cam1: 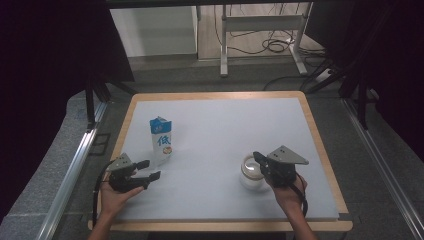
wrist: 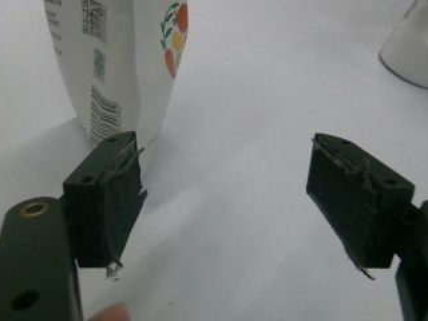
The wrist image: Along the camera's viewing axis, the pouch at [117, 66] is 11.9 cm out.
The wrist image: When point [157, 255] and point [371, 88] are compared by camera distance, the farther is point [371, 88].
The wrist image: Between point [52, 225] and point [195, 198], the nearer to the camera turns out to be point [52, 225].
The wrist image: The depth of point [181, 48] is 14.8 cm.
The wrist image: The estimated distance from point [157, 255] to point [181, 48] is 10.5 cm.
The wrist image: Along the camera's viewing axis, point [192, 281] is 13.6 cm out.
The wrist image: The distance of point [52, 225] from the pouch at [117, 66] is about 7.6 cm.
